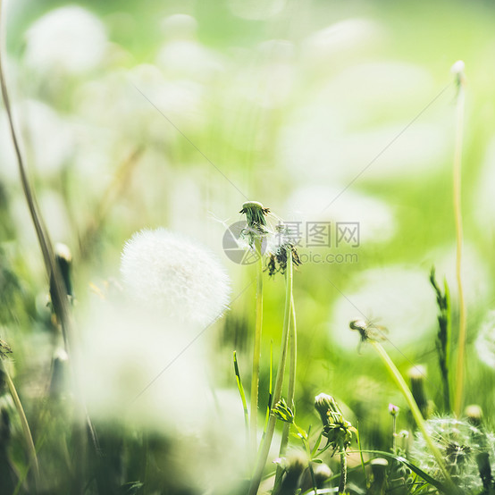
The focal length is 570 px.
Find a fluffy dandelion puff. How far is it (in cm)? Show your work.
Location: (174, 276)
Opposite edges: (124, 247), (225, 306)
Apparent size = √((225 − 124)² + (306 − 247)²) = 117 px
True size ≈ 4.7 cm
Depth = focal length × true size ÷ apparent size = 570 × 4.7 ÷ 117 = 22.9 cm
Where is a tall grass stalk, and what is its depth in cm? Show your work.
Location: (457, 227)
Opposite edges: (457, 415), (460, 61)
Apparent size = √((460 − 457)² + (415 − 61)²) = 354 px
True size ≈ 14.4 cm
Depth = focal length × true size ÷ apparent size = 570 × 14.4 ÷ 354 = 23.2 cm
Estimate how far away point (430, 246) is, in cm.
23.4
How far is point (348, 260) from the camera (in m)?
0.231
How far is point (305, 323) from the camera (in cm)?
23.1
